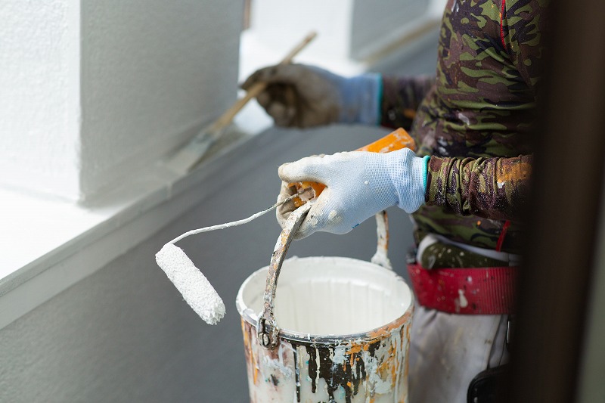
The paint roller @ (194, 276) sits 114.5 centimeters from the camera.
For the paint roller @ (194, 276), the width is 10.6 centimeters.
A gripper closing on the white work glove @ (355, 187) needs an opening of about 8.6 centimeters.
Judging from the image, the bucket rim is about 20.9 centimeters long.
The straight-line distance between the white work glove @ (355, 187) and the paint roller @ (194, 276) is 22.0 centimeters.
